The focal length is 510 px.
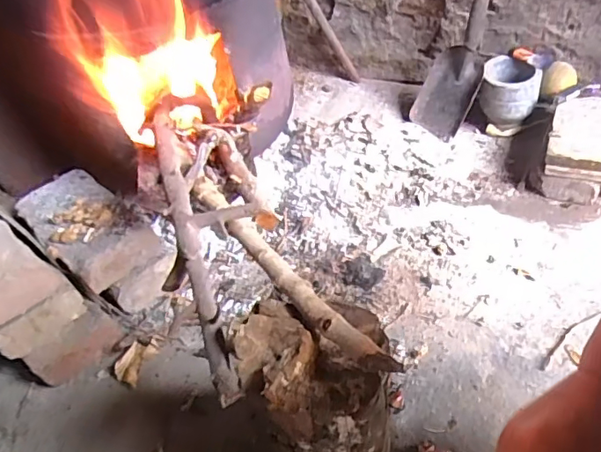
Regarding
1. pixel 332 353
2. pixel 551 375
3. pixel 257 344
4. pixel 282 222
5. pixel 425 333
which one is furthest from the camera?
pixel 282 222

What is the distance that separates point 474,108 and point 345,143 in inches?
9.99

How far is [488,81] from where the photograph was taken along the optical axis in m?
0.897

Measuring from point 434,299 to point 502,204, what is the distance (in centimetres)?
23.5

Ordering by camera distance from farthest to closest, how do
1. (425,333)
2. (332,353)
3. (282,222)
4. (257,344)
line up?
1. (282,222)
2. (425,333)
3. (332,353)
4. (257,344)

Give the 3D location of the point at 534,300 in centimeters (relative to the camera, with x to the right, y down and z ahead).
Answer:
(33.2, 10.5, 67.5)

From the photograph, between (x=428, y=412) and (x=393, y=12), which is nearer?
(x=428, y=412)

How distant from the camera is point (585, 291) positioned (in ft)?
2.214

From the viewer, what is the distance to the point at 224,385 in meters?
0.391

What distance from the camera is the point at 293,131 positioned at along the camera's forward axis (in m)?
1.074

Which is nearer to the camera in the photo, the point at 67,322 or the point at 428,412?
the point at 428,412

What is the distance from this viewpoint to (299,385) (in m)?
0.405

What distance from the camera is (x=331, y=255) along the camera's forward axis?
0.809 metres

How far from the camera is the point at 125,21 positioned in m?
0.601

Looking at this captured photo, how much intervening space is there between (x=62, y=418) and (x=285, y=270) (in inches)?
16.42

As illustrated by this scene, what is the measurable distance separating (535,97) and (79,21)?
0.686m

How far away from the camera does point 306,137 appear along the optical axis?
3.458 feet

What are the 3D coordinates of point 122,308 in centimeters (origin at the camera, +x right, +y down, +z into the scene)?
(-24.7, 12.2, 77.0)

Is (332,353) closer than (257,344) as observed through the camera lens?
No

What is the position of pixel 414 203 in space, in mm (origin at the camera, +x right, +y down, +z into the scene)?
(198, -36, 866)

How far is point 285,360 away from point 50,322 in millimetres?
428

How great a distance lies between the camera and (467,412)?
582 millimetres

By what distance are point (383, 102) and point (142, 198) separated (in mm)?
598
